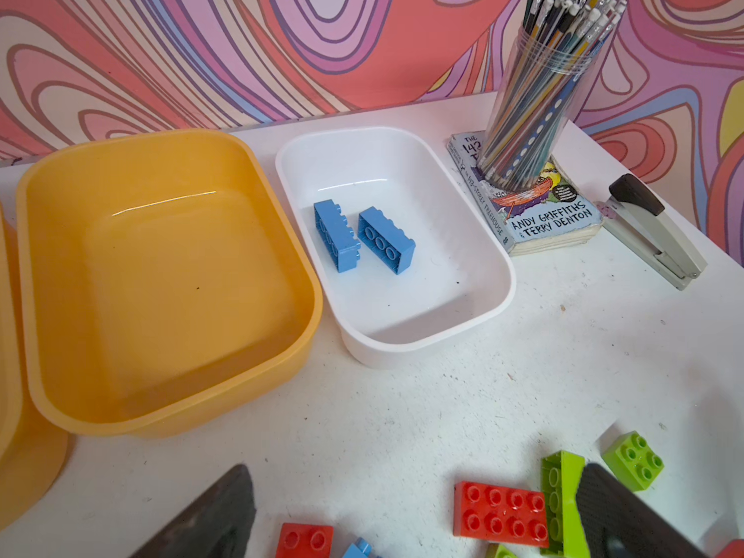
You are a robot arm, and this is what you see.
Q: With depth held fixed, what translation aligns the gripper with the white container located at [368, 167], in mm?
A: left 52 and up 35
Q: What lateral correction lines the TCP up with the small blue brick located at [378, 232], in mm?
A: left 34
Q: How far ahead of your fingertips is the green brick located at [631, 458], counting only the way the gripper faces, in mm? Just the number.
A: 123
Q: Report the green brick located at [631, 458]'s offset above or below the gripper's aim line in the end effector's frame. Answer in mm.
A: down 145
